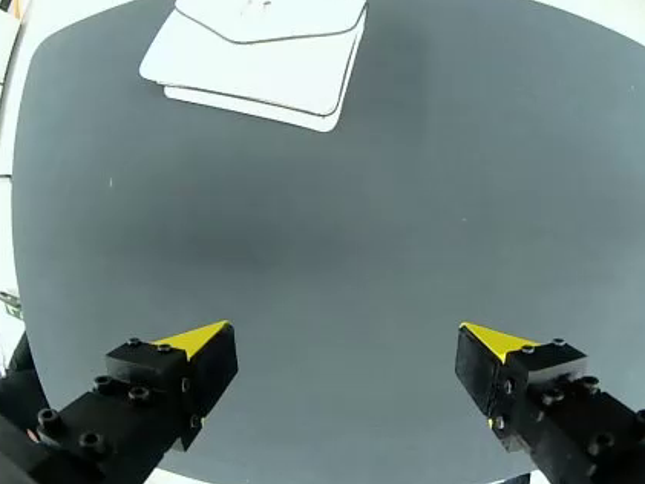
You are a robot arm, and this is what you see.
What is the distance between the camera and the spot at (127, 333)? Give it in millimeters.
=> Approximately 352 millimeters
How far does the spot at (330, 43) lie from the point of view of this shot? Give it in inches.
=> Approximately 9.3 inches
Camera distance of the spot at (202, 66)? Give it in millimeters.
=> Approximately 244 millimeters
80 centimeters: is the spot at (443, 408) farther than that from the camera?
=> No
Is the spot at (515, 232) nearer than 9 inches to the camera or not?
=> No
